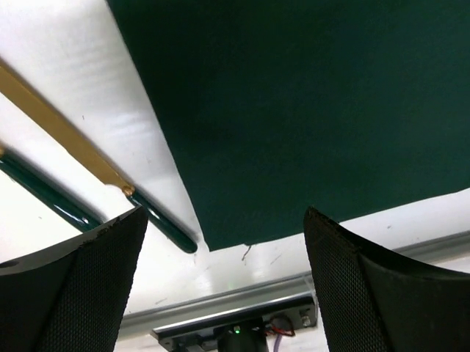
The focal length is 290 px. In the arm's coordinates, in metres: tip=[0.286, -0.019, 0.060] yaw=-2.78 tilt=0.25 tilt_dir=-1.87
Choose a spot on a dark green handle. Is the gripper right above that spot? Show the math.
Dark green handle: pixel (157, 218)
Spot straight below the gripper: (214, 158)
Error right in the image ≈ -0.045 m
Error up in the image ≈ -0.050 m
Image right, in the arm's axes = (cos(yaw), sin(yaw)) = (cos(-2.78), sin(-2.78)) = (-0.935, -0.354)
Image up, in the arm's axes = (-sin(yaw), cos(yaw)) = (0.354, -0.935)
Move = error right × image right + error up × image up = -0.045 × (-0.935, -0.354) + (-0.050) × (0.354, -0.935) = (0.024, 0.063) m
Goal = tip + move = (0.286, -0.019) + (0.024, 0.063) = (0.310, 0.044) m
Distance to move = √(0.024² + 0.063²) = 0.067 m
Lined up (within 0.02 m)? 0.067 ≥ 0.02, so no
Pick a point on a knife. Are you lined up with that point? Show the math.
Knife: pixel (20, 93)
Spot straight below the gripper: (214, 158)
Error right in the image ≈ -0.097 m
Error up in the image ≈ 0.049 m
Image right, in the arm's axes = (cos(yaw), sin(yaw)) = (cos(-2.78), sin(-2.78)) = (-0.935, -0.354)
Image up, in the arm's axes = (-sin(yaw), cos(yaw)) = (0.354, -0.935)
Move = error right × image right + error up × image up = -0.097 × (-0.935, -0.354) + 0.049 × (0.354, -0.935) = (0.108, -0.011) m
Goal = tip + move = (0.286, -0.019) + (0.108, -0.011) = (0.394, -0.030) m
Distance to move = √(0.108² + (-0.011)²) = 0.109 m
Lined up (within 0.02 m)? 0.109 ≥ 0.02, so no
